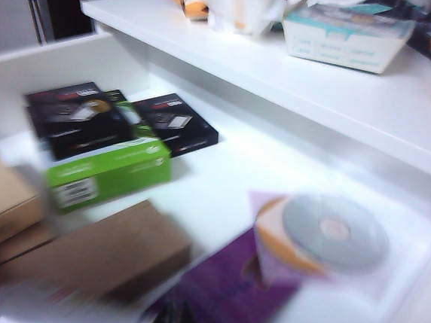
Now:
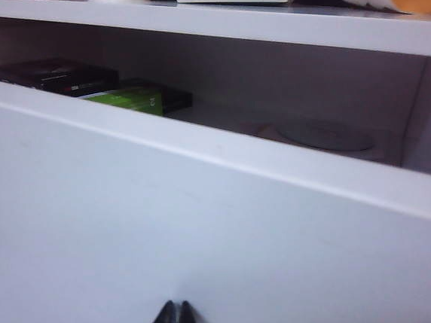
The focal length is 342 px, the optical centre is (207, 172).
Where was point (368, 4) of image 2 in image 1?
out of view
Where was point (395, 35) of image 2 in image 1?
out of view
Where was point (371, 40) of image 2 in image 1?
[430, 169]
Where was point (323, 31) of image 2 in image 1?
[396, 150]
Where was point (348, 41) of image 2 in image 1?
[413, 163]
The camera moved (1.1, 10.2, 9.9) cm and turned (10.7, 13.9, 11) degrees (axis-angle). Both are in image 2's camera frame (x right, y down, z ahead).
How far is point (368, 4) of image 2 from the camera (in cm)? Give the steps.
Same point in image 1: out of view, so can't triangulate
Depth by eye ≈ 29.1 cm
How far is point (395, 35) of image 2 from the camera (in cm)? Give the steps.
Same point in image 1: out of view, so can't triangulate
Depth by eye ≈ 19.5 cm
